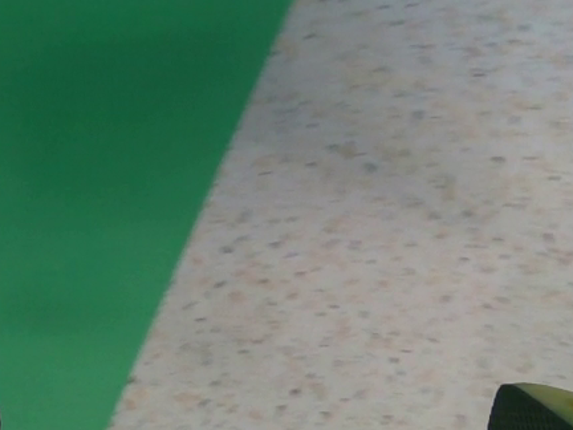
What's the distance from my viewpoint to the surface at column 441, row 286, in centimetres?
approximately 18.8 centimetres

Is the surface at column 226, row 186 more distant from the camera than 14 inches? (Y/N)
N

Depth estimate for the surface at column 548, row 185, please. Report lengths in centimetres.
approximately 20.2 centimetres

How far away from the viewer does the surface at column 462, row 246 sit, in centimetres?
approximately 19.0 centimetres

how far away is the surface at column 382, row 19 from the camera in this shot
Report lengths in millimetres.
approximately 180 millimetres

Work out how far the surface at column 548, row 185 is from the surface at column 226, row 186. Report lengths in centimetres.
approximately 12.3 centimetres

